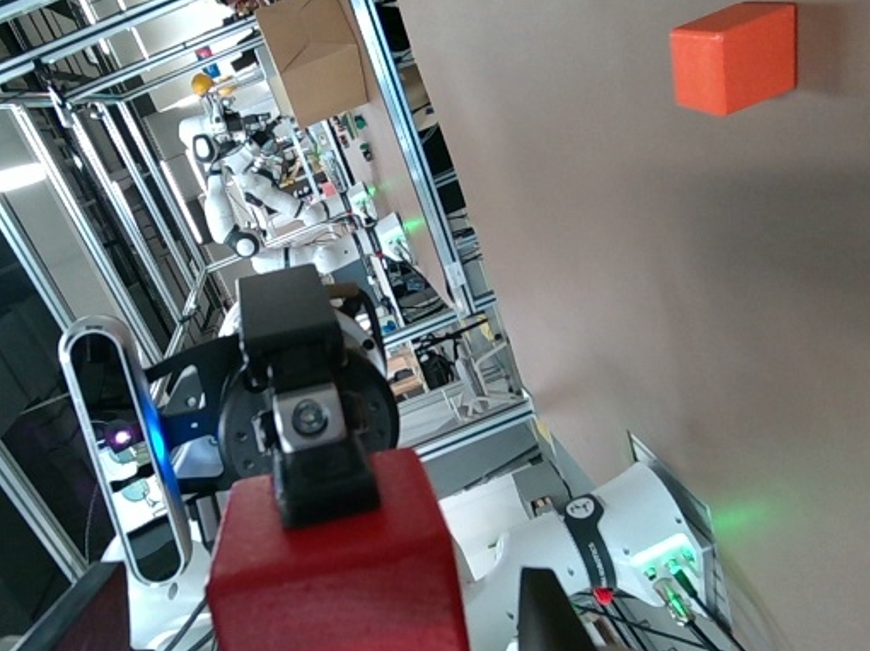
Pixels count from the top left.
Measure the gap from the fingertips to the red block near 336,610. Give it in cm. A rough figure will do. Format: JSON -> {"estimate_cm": 3}
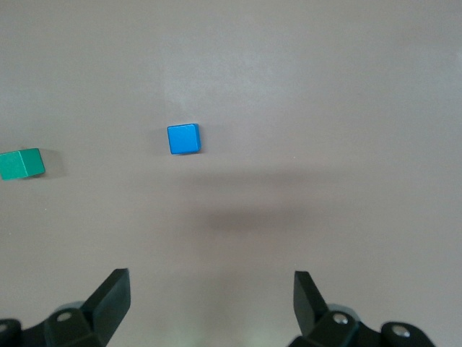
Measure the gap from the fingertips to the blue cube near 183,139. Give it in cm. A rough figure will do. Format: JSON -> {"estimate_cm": 36}
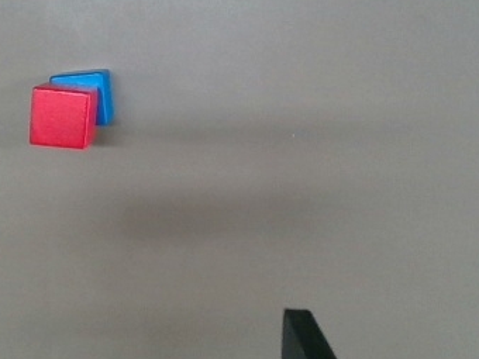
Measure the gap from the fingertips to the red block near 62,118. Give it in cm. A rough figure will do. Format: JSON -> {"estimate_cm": 31}
